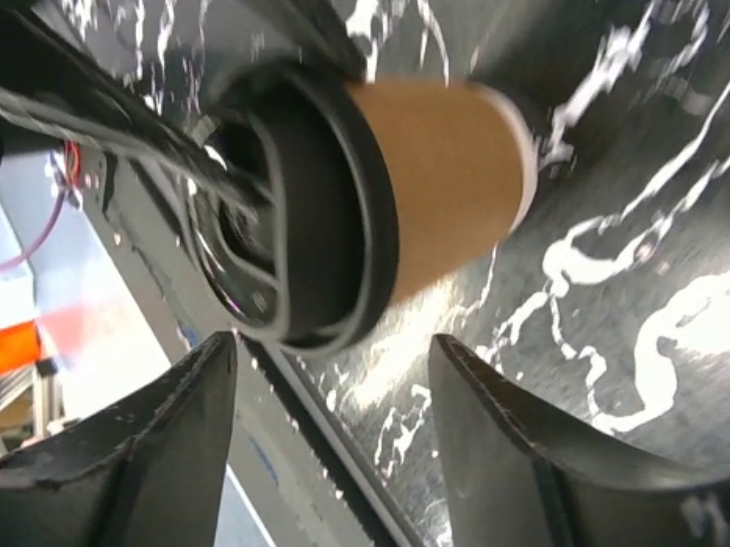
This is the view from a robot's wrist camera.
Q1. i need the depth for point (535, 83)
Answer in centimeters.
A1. 20.8 cm

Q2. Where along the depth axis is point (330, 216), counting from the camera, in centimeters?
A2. 14.7 cm

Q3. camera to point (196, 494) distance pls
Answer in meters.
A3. 0.105 m

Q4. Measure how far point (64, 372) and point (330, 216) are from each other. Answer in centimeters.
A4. 80.2 cm

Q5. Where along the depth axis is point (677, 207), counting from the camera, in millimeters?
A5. 185 mm

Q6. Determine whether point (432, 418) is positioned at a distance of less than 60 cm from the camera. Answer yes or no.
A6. yes

